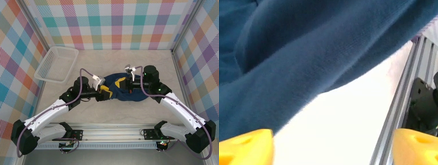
I want to know how far the aluminium rail at (397, 112) is from the camera. In millimetres, please. 452
